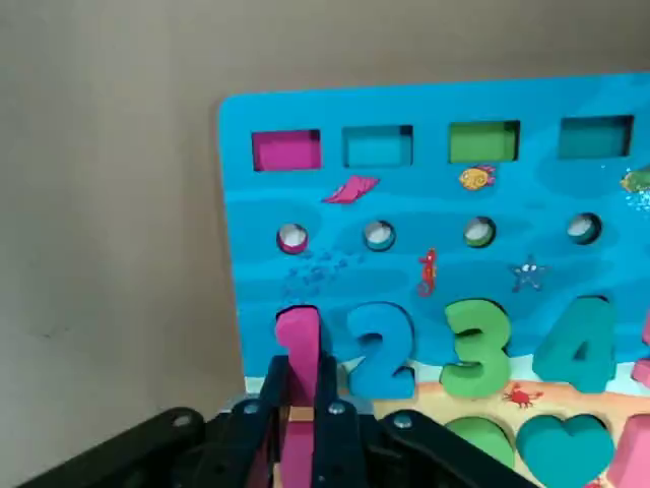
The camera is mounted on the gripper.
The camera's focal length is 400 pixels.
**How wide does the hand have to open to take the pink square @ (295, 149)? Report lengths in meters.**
0.014 meters.

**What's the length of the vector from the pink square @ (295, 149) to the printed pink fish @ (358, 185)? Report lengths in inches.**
1.1 inches.

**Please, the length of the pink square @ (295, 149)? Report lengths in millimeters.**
24 millimeters.

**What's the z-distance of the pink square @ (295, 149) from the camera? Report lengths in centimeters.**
14.8 centimeters.

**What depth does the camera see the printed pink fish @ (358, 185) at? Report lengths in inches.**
5.8 inches.

